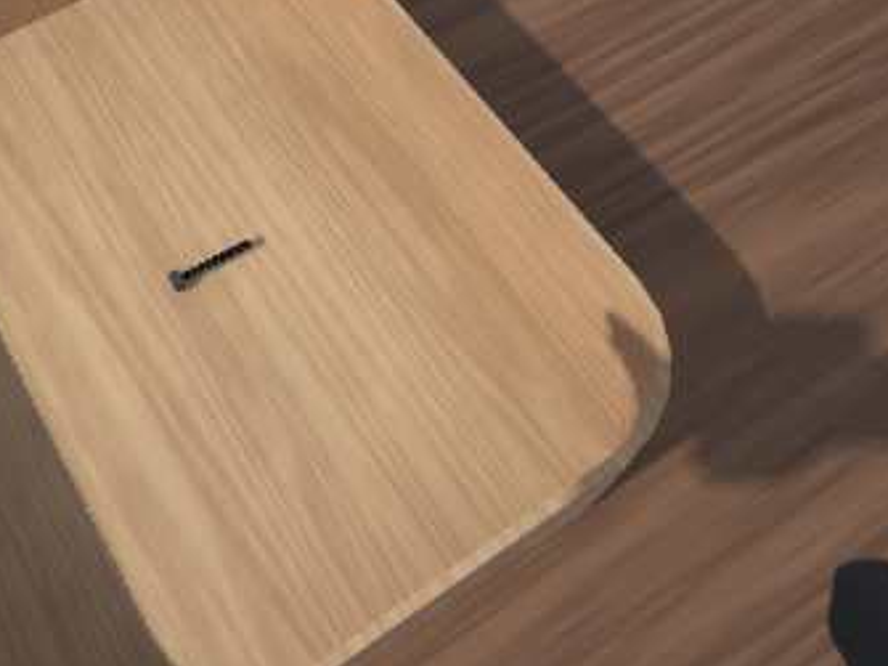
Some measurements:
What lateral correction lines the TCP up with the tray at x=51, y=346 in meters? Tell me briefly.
Estimate: 0.071 metres to the left.
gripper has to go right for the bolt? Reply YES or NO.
NO
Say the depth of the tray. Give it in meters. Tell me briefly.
About 0.265 metres.
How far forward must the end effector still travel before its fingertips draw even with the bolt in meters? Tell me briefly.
Looks like 0.175 metres.
